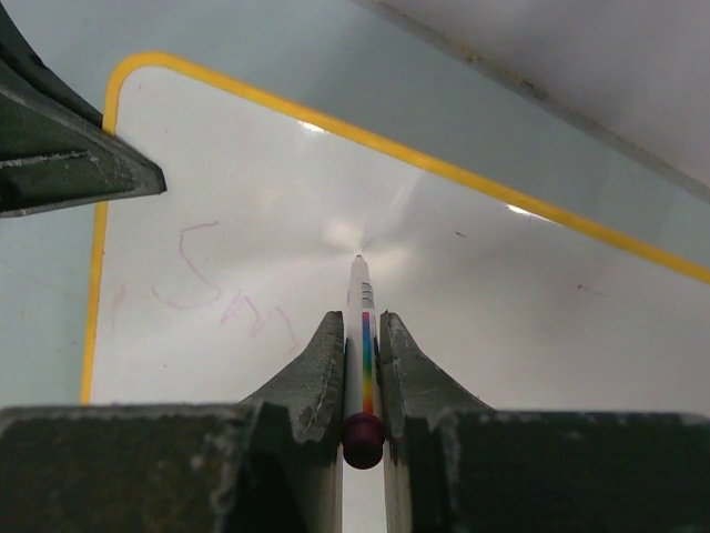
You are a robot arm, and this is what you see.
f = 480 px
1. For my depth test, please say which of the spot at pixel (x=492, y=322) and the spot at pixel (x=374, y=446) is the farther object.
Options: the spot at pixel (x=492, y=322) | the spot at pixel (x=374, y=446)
the spot at pixel (x=492, y=322)
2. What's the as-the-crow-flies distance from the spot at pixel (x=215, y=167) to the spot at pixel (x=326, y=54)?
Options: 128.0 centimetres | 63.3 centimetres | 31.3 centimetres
31.3 centimetres
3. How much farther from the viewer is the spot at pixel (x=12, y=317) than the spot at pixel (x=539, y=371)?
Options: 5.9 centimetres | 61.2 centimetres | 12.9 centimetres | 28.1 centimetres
12.9 centimetres
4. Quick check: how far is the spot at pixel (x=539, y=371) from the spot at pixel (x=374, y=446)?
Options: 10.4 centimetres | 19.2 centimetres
19.2 centimetres
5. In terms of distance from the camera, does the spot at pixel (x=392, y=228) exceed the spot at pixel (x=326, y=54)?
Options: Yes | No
No
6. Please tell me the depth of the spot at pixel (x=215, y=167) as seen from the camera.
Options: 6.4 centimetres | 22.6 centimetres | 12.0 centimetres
22.6 centimetres
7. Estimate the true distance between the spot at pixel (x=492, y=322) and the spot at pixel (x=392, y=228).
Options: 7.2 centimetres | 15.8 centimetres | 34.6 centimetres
7.2 centimetres
